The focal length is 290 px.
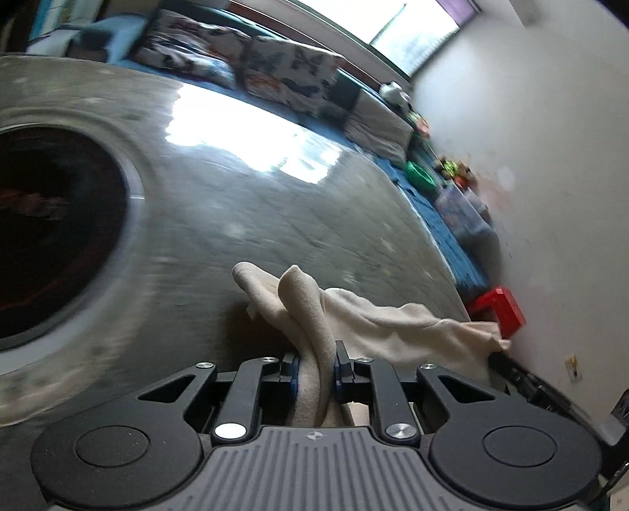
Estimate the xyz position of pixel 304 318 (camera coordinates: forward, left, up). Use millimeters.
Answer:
(154, 6, -23)

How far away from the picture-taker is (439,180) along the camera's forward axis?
2056 mm

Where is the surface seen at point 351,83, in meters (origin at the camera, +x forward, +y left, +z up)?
(1.783, -0.268, 1.409)

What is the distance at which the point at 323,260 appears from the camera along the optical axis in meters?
0.310

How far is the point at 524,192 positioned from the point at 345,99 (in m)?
1.482

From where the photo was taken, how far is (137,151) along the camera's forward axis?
9.32 inches

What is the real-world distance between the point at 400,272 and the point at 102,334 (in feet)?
1.192

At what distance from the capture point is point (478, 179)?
196.8cm

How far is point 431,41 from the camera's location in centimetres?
215.4

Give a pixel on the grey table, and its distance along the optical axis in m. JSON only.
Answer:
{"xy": [274, 204], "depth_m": 0.318}

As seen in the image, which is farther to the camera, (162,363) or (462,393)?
(162,363)

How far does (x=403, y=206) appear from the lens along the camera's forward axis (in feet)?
1.915

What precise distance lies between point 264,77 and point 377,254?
1652mm

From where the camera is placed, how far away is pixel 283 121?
49.2 centimetres

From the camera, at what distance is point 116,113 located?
0.805ft

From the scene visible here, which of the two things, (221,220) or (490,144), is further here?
(490,144)

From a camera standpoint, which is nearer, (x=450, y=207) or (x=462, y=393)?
(x=462, y=393)

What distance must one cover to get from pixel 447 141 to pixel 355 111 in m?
0.935
